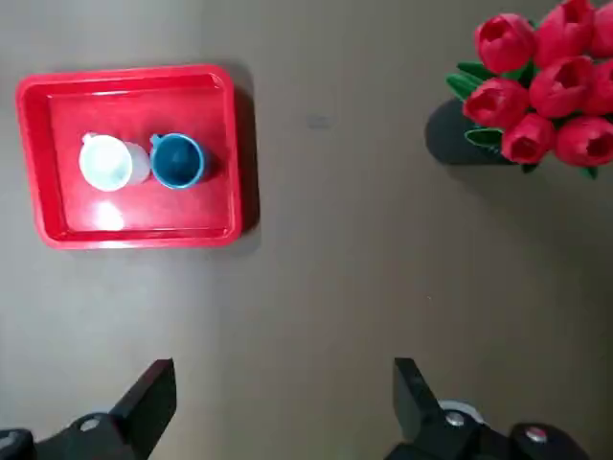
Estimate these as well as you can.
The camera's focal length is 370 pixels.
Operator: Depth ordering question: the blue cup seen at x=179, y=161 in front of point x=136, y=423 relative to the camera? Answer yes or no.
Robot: no
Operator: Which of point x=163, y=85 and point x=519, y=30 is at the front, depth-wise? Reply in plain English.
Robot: Point x=519, y=30, by the look of it.
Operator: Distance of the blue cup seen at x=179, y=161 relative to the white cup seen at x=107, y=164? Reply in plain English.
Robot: Best guess: 101 millimetres.
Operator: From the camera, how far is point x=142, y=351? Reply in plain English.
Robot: Somewhere near 639 millimetres.
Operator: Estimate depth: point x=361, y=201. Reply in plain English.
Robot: I'd estimate 572 millimetres.
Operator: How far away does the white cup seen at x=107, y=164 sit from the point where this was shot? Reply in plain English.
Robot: The depth is 542 millimetres.
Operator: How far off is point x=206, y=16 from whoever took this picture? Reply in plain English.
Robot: About 541 millimetres.
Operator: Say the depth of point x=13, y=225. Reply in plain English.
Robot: 617 millimetres from the camera.
